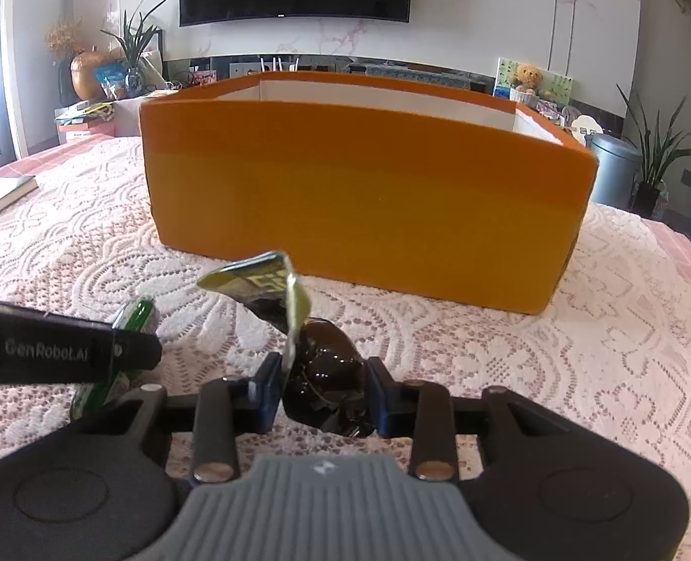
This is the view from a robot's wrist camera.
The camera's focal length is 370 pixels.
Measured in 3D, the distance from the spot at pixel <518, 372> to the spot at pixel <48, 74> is 2954 millimeters.
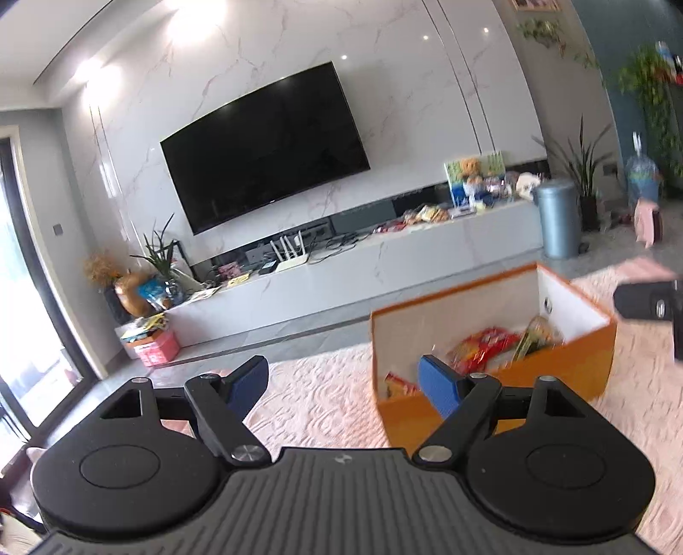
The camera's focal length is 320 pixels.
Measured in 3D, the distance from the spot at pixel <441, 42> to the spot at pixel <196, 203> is 1808 millimeters.
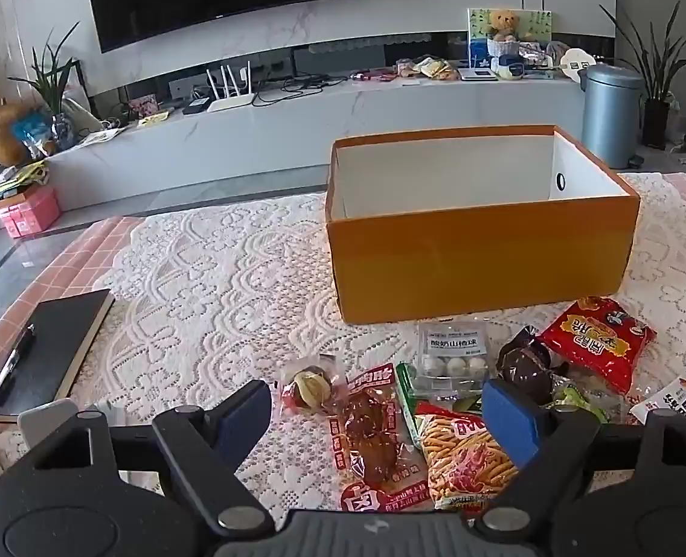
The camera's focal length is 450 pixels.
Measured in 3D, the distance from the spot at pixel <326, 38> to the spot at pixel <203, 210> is 1391 millimeters.
